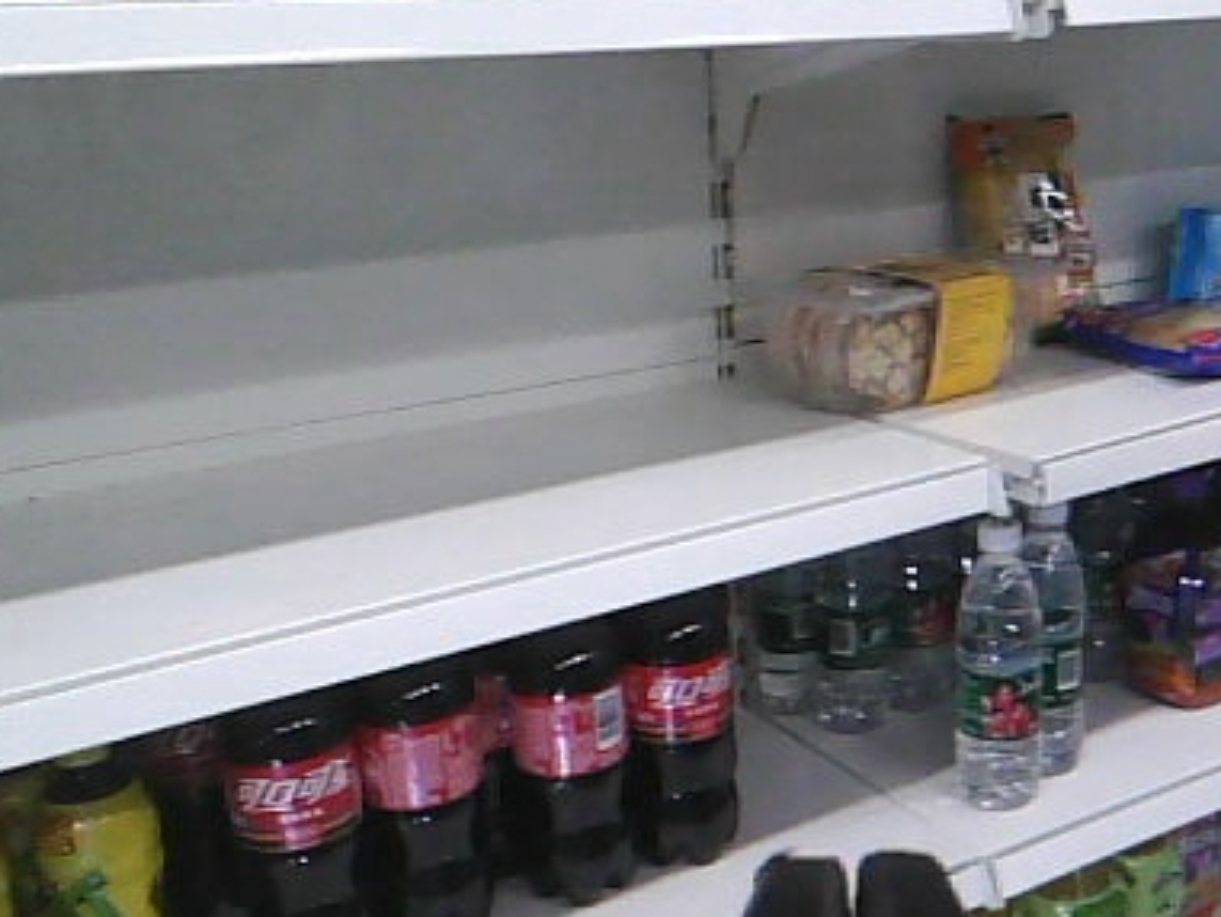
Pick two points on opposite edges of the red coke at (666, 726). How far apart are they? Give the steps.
Physical size ≈ 7.1 cm
Edge pixels: (629, 728), (732, 724)
Size in the image = sqrt((732 - 629)^2 + (728 - 724)^2) = 103 px
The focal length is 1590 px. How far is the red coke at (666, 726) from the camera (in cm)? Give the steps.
Distance = focal length * physical size / size in the image = 1590 * 7.1 / 103 = 109.6 cm
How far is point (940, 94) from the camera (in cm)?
134.3
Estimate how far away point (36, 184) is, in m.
0.98
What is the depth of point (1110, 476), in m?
1.07
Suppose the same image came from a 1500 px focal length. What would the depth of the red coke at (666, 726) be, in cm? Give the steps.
Distance = focal length * physical size / size in the image = 1500 * 7.1 / 103 = 103.4 cm
